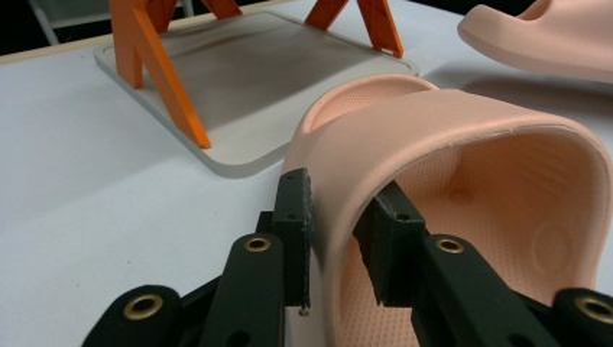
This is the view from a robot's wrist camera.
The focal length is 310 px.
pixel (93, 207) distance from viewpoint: 181 mm
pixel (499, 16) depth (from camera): 245 mm
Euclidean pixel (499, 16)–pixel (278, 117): 192 mm
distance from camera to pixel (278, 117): 240 mm
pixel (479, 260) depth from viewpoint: 63 mm
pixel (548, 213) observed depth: 117 mm
